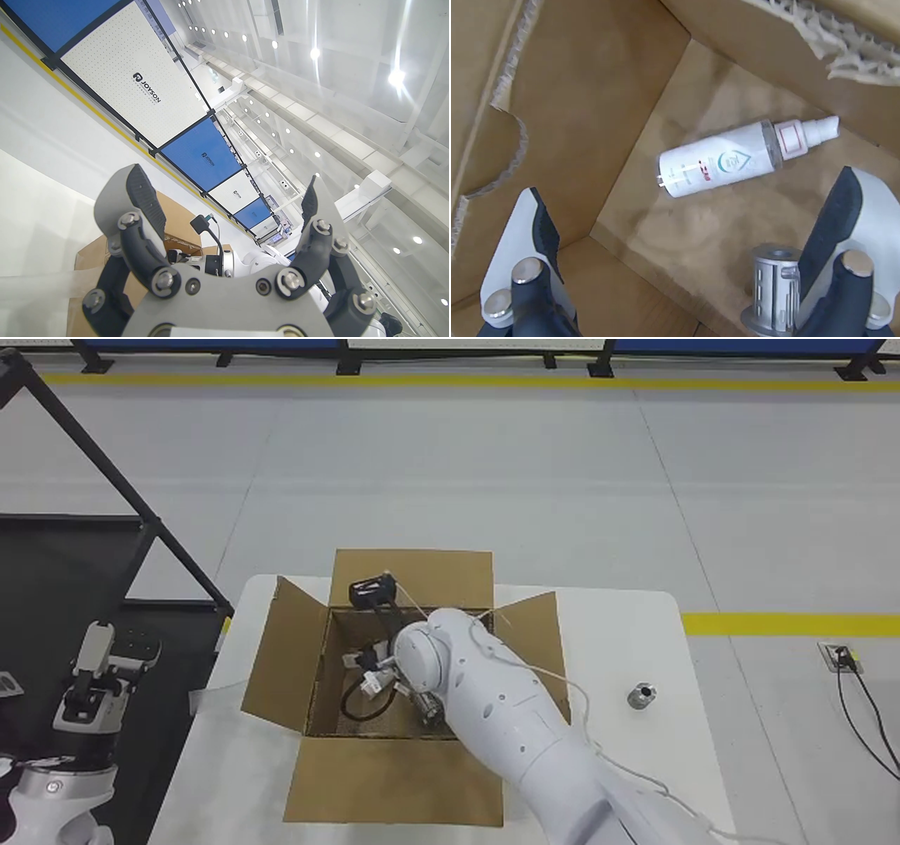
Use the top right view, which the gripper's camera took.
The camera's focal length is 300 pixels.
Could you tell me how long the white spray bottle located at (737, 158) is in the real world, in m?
Roughly 0.14 meters.
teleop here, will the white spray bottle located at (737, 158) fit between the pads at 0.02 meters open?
Nope.
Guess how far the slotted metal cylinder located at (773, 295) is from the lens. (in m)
Roughly 0.21 meters.
